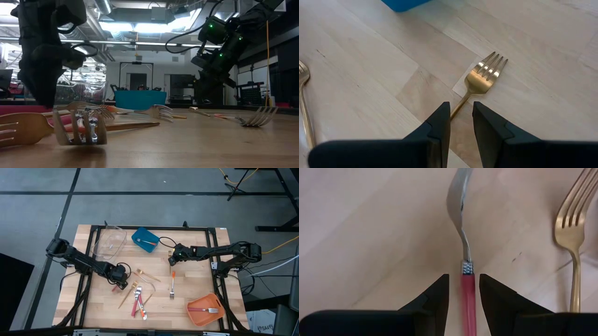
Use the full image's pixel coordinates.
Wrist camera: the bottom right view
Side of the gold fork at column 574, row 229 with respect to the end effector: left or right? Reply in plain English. Right!
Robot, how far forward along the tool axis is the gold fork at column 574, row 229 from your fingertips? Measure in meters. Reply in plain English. Roughly 0.03 metres ahead of the tips.
